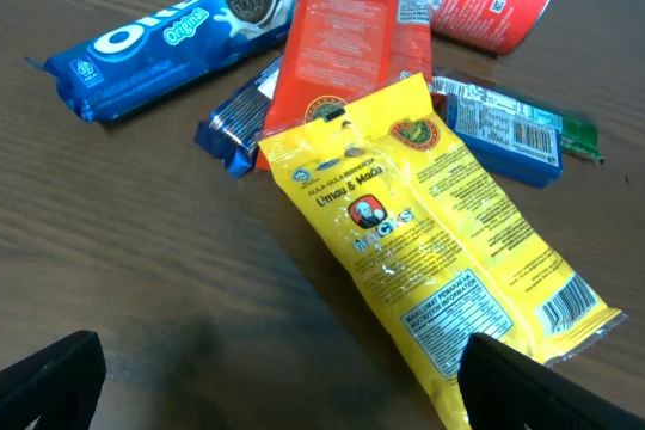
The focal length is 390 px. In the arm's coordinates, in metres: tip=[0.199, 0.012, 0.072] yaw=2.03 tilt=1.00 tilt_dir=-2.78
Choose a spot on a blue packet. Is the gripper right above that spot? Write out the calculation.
Blue packet: at (128, 66)
Going straight down, the gripper lands at: (245, 392)
Gap right in the picture ≈ -0.074 m
Gap up in the picture ≈ 0.154 m
Picture right, in the arm's axes = (cos(yaw), sin(yaw)) = (cos(2.03), sin(2.03)) = (-0.443, 0.896)
Picture up, in the arm's axes = (-sin(yaw), cos(yaw)) = (-0.896, -0.443)
Move = gap right * picture right + gap up * picture up = -0.074 * (-0.443, 0.896) + 0.154 * (-0.896, -0.443) = (-0.105, -0.135) m
Target = tip + move = (0.199, 0.012) + (-0.105, -0.135) = (0.094, -0.123) m
Length of the move = sqrt((-0.105)^2 + (-0.135)^2) = 0.171 m
Lined up (within 0.02 m)? 0.171 >= 0.02, so no
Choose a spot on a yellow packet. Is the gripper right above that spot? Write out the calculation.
Yellow packet: at (458, 272)
Going straight down, the gripper lands at: (245, 392)
Gap right in the picture ≈ 0.092 m
Gap up in the picture ≈ 0.048 m
Picture right, in the arm's axes = (cos(yaw), sin(yaw)) = (cos(2.03), sin(2.03)) = (-0.443, 0.896)
Picture up, in the arm's axes = (-sin(yaw), cos(yaw)) = (-0.896, -0.443)
Move = gap right * picture right + gap up * picture up = 0.092 * (-0.443, 0.896) + 0.048 * (-0.896, -0.443) = (-0.084, 0.061) m
Target = tip + move = (0.199, 0.012) + (-0.084, 0.061) = (0.115, 0.073) m
Length of the move = sqrt((-0.084)^2 + 0.061^2) = 0.104 m
Lined up (within 0.02 m)? 0.104 >= 0.02, so no
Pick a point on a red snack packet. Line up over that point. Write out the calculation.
Red snack packet: at (360, 40)
Going straight down, the gripper lands at: (245, 392)
Gap right in the picture ≈ 0.055 m
Gap up in the picture ≈ 0.188 m
Picture right, in the arm's axes = (cos(yaw), sin(yaw)) = (cos(2.03), sin(2.03)) = (-0.443, 0.896)
Picture up, in the arm's axes = (-sin(yaw), cos(yaw)) = (-0.896, -0.443)
Move = gap right * picture right + gap up * picture up = 0.055 * (-0.443, 0.896) + 0.188 * (-0.896, -0.443) = (-0.193, -0.034) m
Target = tip + move = (0.199, 0.012) + (-0.193, -0.034) = (0.006, -0.022) m
Length of the move = sqrt((-0.193)^2 + (-0.034)^2) = 0.196 m
Already lined up (within 0.02 m)? 0.196 >= 0.02, so no
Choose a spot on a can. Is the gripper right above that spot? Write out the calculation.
Can: at (492, 24)
Going straight down, the gripper lands at: (245, 392)
Gap right in the picture ≈ 0.161 m
Gap up in the picture ≈ 0.238 m
Picture right, in the arm's axes = (cos(yaw), sin(yaw)) = (cos(2.03), sin(2.03)) = (-0.443, 0.896)
Picture up, in the arm's axes = (-sin(yaw), cos(yaw)) = (-0.896, -0.443)
Move = gap right * picture right + gap up * picture up = 0.161 * (-0.443, 0.896) + 0.238 * (-0.896, -0.443) = (-0.285, 0.039) m
Target = tip + move = (0.199, 0.012) + (-0.285, 0.039) = (-0.086, 0.051) m
Length of the move = sqrt((-0.285)^2 + 0.039^2) = 0.288 m
Lined up (within 0.02 m)? 0.288 >= 0.02, so no
